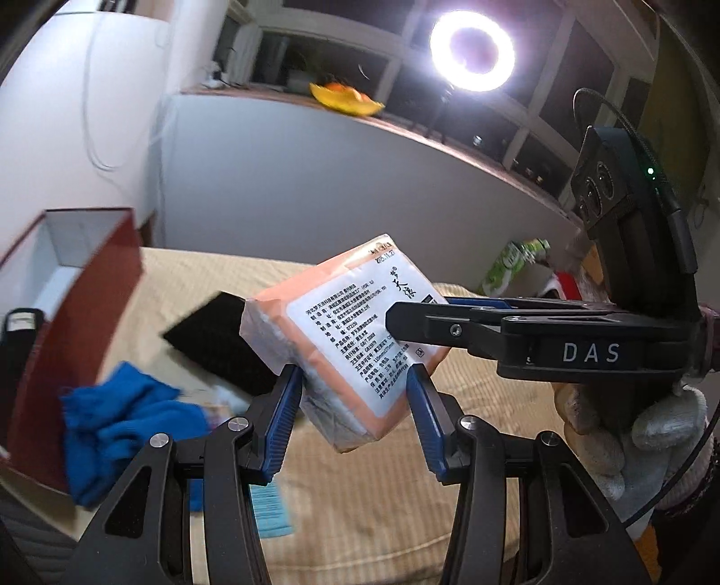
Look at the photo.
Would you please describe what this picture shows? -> A gripper's jaws and a second hand-held gripper are around a peach and white package above a cloth-covered table, with a red box, blue cloth and other items nearby.
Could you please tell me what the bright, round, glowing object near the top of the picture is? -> It is a ring light that is switched on.
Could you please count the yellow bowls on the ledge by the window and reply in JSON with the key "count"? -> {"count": 1}
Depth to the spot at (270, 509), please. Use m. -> About 0.168 meters
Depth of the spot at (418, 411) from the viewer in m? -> About 0.096 meters
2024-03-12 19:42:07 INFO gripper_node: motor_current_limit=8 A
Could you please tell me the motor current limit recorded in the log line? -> 8 A
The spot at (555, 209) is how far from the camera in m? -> About 0.842 meters
